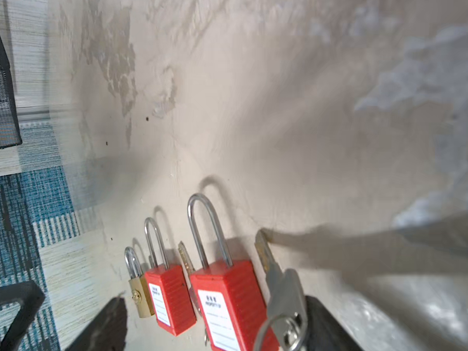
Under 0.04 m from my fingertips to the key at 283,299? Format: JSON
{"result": true}
